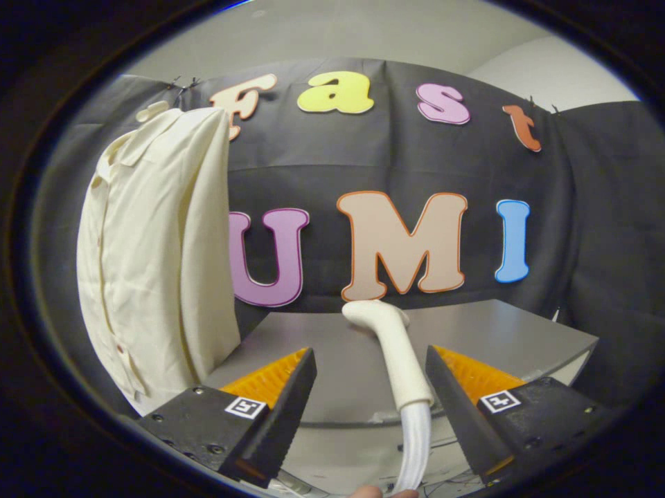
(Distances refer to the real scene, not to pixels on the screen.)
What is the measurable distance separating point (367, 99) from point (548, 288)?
983mm

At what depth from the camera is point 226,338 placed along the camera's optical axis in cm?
26.3

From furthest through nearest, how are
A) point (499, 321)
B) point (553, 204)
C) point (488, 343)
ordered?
point (553, 204) → point (499, 321) → point (488, 343)

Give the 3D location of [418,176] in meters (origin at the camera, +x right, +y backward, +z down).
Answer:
(0.221, -0.549, -0.227)

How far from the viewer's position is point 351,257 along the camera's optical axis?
1.884 feet

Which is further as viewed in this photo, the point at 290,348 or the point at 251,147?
the point at 251,147

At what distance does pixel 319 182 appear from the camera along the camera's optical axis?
563 millimetres

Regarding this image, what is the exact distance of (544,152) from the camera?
1.678ft

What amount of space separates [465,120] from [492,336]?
0.727 meters

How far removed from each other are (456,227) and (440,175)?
0.578ft

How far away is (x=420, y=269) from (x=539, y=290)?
499mm

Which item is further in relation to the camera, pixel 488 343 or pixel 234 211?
pixel 234 211

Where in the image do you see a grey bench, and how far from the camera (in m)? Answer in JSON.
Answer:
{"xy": [513, 332], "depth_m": 0.248}

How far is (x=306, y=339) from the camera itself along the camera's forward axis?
1.063ft

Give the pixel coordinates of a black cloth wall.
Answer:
[617,207]

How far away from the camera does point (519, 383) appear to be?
0.062 metres

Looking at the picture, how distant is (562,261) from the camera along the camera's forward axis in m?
0.519

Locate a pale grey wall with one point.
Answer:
(354, 31)

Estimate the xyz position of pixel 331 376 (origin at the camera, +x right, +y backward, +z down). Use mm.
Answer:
(-8, -219, 165)

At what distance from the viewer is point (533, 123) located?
505 millimetres
